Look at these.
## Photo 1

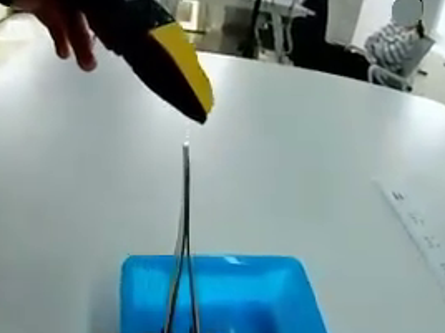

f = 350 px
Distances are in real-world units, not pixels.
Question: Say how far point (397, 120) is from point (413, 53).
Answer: 65.5 in

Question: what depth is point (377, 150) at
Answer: 21.2 in

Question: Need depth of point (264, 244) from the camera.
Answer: 12.4 in

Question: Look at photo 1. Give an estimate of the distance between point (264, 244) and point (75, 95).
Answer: 14.1 in

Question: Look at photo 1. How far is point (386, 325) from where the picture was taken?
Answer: 10.3 in

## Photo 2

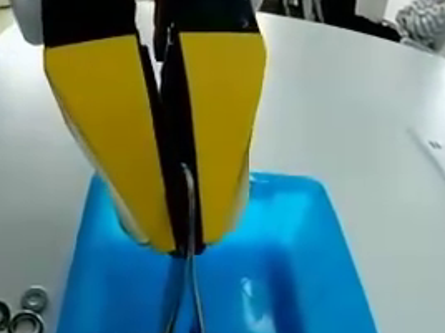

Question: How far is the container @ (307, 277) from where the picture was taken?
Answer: 6.9 in

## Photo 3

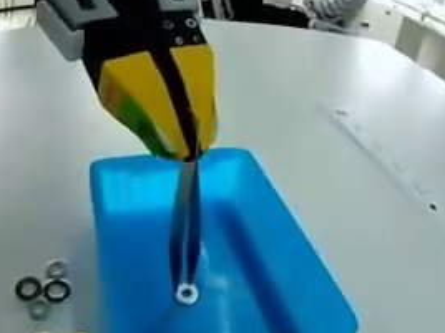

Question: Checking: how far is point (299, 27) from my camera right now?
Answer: 87.5 in

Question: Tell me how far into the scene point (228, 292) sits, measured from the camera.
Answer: 8.9 in

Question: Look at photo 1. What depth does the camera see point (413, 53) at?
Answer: 77.1 in

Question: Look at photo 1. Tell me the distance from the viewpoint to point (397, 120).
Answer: 27.4 in

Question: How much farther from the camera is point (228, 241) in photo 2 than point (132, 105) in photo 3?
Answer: 2.8 in

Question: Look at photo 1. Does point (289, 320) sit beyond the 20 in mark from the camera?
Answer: No

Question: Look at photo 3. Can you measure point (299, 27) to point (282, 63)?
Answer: 71.7 in

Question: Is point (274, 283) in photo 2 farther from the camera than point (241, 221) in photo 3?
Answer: No

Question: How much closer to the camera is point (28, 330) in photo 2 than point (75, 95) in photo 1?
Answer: 13.6 in

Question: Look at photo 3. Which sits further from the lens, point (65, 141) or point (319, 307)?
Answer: Point (65, 141)

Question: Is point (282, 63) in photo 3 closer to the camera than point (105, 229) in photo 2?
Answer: No

